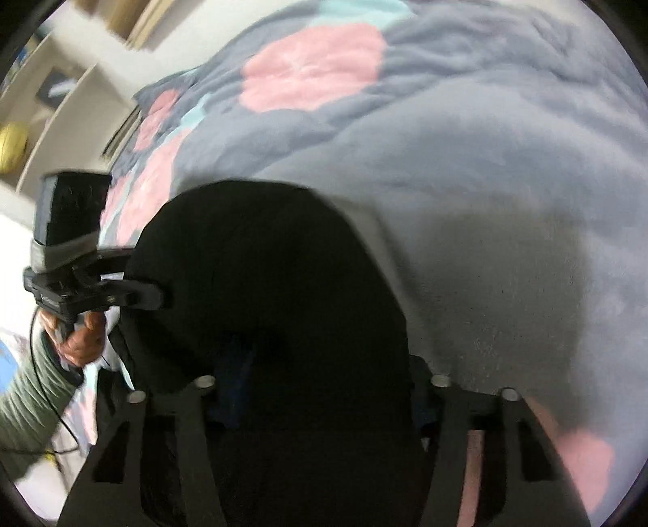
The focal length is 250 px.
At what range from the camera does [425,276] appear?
0.128 meters

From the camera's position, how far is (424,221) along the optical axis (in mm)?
134

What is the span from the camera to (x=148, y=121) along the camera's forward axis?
0.569 metres

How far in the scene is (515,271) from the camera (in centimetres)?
10.3

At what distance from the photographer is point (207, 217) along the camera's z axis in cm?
14.0

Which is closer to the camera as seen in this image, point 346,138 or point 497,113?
point 497,113

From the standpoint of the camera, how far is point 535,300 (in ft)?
0.310

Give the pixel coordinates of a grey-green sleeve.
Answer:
(28, 410)

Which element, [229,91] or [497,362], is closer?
[497,362]

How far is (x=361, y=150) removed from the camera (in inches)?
6.52

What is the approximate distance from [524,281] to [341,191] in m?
0.129

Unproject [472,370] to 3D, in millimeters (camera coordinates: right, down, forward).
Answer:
(76, 51, 104)

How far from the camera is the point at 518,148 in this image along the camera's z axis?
0.353 feet

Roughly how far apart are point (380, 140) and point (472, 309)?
0.129 m

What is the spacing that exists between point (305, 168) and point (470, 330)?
16.2cm

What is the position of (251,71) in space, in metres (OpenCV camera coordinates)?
(-0.105, -0.295, 0.273)

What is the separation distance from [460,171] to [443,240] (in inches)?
1.85

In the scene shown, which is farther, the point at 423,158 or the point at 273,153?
the point at 273,153

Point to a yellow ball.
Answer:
[12,148]
